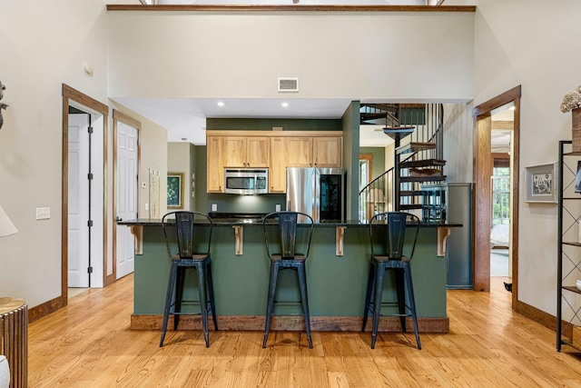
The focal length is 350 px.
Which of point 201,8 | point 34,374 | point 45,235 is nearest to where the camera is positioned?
point 34,374

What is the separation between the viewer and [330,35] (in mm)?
4613

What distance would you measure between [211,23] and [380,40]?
88.9 inches

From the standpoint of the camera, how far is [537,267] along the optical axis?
3457mm

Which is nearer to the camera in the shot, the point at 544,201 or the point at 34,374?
the point at 34,374

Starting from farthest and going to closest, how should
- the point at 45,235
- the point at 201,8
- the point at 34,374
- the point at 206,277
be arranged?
the point at 201,8 > the point at 45,235 > the point at 206,277 > the point at 34,374

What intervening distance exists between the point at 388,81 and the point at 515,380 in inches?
142

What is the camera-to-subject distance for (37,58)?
3.42 meters

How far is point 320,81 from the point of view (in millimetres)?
4641

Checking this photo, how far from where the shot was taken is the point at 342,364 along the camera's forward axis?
2514 mm

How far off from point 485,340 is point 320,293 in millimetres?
1453

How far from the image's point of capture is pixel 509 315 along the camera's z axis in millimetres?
3660

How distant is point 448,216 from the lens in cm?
473

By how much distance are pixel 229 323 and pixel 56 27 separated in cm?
355

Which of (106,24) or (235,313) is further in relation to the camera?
(106,24)

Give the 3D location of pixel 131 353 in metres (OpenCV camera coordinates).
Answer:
(-1.23, 1.23, 2.68)

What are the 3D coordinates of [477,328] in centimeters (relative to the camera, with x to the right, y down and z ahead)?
(175, 126, 327)

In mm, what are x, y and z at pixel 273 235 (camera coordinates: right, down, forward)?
(-152, 378, 3150)

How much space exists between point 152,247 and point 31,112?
70.9 inches

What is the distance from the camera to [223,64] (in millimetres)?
4609

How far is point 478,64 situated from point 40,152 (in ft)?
17.1

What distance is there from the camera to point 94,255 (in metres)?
4.62

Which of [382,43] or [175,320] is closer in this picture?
[175,320]
